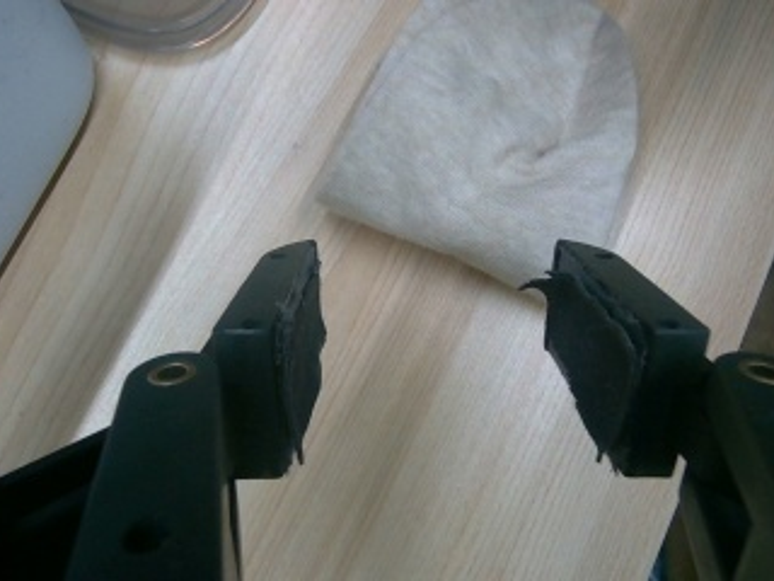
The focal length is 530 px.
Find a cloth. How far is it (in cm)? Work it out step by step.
Position in the image: (480, 163)
Edge pixels: (379, 72), (625, 174)
Span in pixels = √((625 − 379)² + (174 − 72)²) = 266 px
True span ≈ 8.0 cm
Depth = focal length × true span / span in pixels = 530 × 8.0 / 266 = 15.9 cm
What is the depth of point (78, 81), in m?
0.160
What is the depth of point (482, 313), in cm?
16.8
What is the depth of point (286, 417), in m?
0.082
